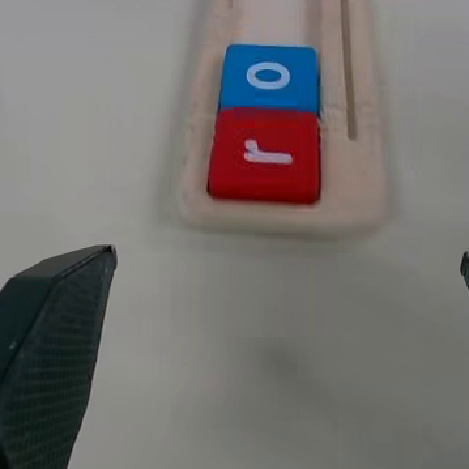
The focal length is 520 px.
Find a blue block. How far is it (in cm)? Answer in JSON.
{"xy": [264, 76], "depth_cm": 18.5}
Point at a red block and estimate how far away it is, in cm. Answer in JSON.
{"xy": [264, 154], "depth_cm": 16.5}
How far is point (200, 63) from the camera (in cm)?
19.7
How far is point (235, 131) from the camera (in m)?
0.170
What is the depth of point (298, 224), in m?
0.158
